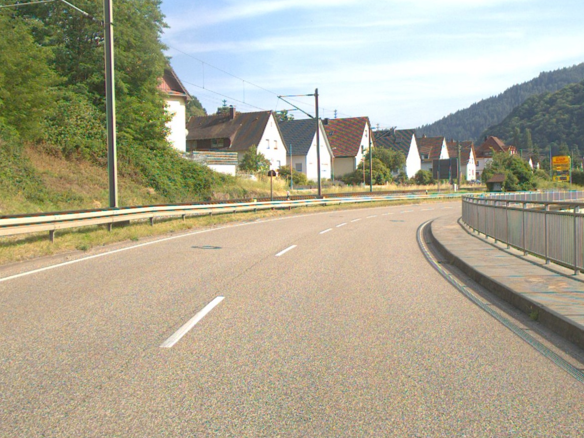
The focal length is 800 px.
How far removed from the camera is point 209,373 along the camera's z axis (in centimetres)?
675

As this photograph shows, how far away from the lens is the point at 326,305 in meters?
11.2

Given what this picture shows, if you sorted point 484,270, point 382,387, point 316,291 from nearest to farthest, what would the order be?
1. point 382,387
2. point 316,291
3. point 484,270

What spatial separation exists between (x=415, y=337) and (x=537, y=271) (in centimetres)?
617

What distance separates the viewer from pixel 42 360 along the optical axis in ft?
23.9

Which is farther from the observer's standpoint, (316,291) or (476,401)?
(316,291)

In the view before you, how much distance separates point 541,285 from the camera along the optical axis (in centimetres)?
1205

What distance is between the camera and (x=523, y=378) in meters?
6.79

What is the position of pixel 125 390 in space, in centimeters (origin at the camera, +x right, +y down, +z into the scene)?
(-127, 124, 623)

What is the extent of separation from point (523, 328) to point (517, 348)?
4.24 ft

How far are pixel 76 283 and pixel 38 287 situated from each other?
2.68 ft

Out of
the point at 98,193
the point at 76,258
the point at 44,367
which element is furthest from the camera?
the point at 98,193

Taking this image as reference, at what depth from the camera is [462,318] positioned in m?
10.1

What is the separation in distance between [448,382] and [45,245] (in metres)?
12.9

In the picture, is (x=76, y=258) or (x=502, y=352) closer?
(x=502, y=352)

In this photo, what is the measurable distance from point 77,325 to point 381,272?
788 centimetres

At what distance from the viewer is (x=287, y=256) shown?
19066 mm

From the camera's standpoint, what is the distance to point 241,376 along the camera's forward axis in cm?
673

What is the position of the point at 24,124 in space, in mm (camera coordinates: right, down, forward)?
(-12117, -4109, 37019)

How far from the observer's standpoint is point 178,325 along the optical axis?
30.2 feet

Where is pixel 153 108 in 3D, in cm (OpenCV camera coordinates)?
(-865, -657, 5071)

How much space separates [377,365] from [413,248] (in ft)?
52.1

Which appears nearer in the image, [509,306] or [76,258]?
[509,306]
